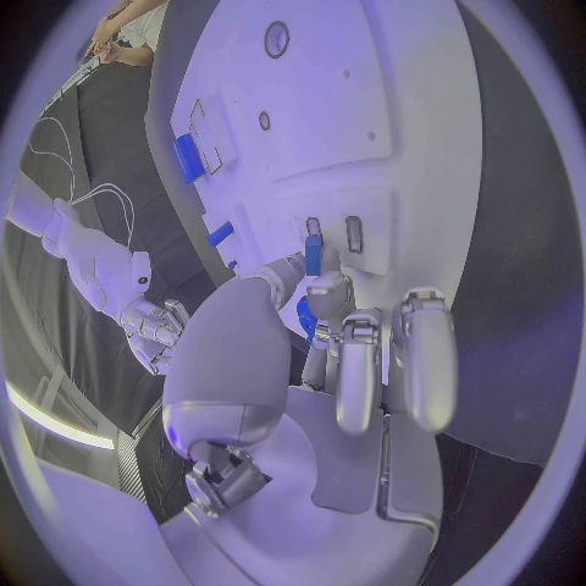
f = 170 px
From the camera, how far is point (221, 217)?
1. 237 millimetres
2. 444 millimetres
1.
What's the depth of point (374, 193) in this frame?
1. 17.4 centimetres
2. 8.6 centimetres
2.
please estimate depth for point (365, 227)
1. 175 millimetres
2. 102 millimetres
2.
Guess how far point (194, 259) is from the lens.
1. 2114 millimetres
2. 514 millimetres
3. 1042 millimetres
3.
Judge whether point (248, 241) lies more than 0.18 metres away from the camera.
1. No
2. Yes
2.
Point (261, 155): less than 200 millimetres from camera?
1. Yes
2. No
1.
